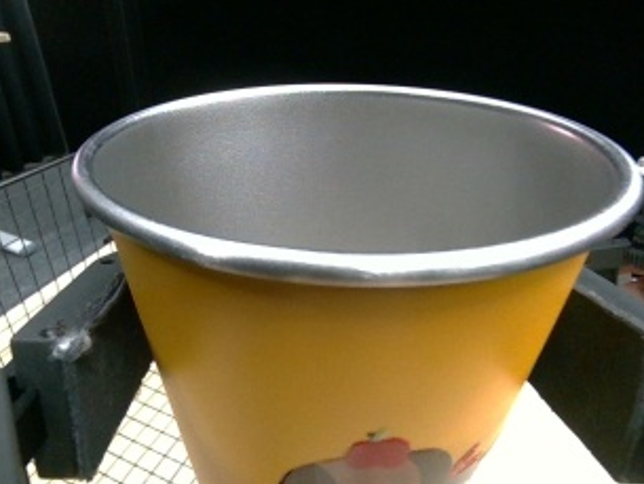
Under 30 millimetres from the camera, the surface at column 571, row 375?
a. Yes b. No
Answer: b. No
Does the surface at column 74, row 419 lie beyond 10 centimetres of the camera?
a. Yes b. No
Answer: b. No
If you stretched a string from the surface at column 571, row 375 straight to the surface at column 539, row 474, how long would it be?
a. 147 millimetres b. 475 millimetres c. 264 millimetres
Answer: c. 264 millimetres
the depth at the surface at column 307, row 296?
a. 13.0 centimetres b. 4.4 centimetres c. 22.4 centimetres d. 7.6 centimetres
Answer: b. 4.4 centimetres
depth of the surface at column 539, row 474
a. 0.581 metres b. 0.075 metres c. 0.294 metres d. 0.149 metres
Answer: c. 0.294 metres
